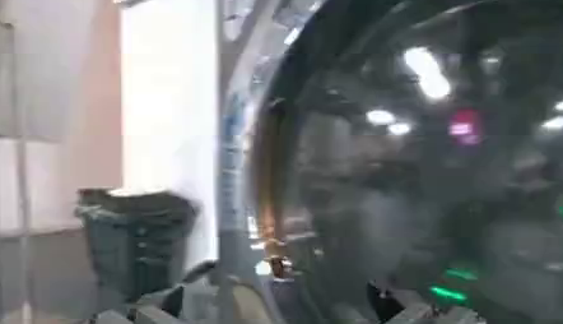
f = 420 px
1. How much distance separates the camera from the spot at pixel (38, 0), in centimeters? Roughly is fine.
Approximately 130 cm.
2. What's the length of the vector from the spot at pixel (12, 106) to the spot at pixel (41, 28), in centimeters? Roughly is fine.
Straight line: 27 cm.
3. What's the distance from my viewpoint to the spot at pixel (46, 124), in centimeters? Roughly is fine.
It's 137 cm away.
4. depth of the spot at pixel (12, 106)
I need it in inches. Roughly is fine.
About 50 in.
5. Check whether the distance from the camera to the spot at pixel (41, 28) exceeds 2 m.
no
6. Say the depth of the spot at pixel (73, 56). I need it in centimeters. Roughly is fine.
Depth: 142 cm.
